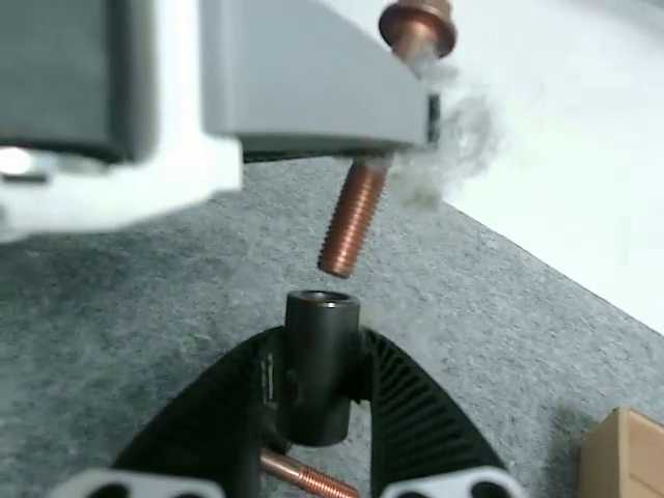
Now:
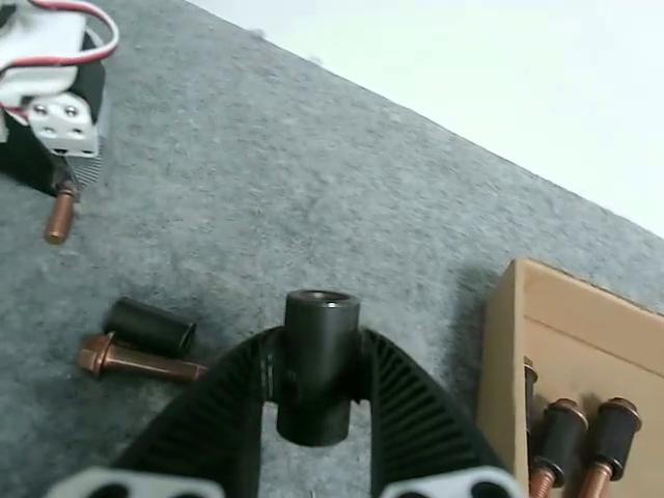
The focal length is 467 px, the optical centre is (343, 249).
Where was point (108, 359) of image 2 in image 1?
hidden
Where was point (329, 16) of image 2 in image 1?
hidden
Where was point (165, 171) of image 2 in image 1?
[287, 273]
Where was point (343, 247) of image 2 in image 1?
[439, 367]
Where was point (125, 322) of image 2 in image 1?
hidden
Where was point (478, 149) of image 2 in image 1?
[572, 284]
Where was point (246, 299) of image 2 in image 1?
hidden
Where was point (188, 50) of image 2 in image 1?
[313, 167]
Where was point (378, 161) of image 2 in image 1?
[473, 284]
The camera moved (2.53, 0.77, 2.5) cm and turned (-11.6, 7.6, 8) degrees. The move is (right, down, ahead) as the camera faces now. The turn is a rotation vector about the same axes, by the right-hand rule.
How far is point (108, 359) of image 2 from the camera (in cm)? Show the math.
In image 1: hidden, so can't triangulate
Depth ≈ 18.3 cm
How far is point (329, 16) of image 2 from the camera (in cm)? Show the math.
In image 1: hidden, so can't triangulate
Depth ≈ 41.5 cm
